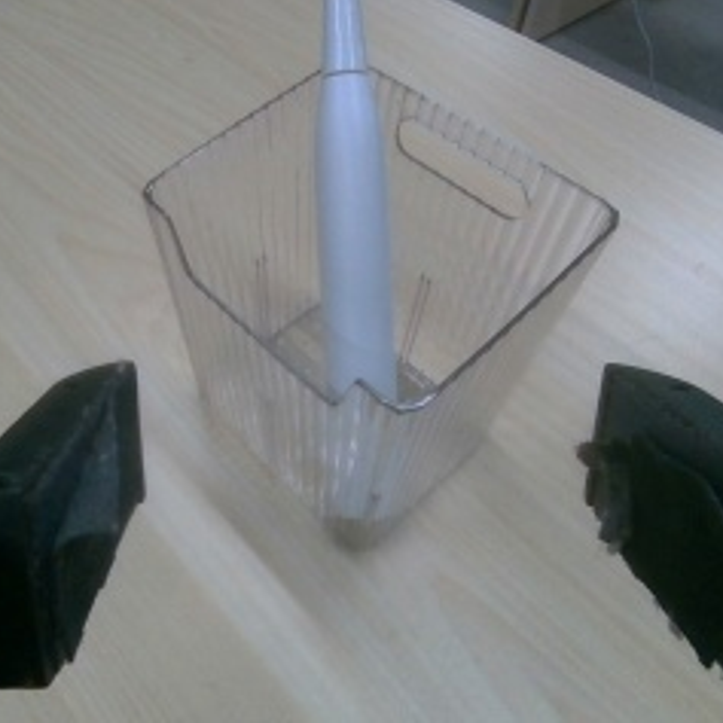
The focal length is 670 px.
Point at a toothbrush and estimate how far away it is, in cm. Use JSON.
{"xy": [352, 251], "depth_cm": 21.5}
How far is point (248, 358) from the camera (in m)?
0.203
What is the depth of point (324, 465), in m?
0.208
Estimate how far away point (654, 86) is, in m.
1.489
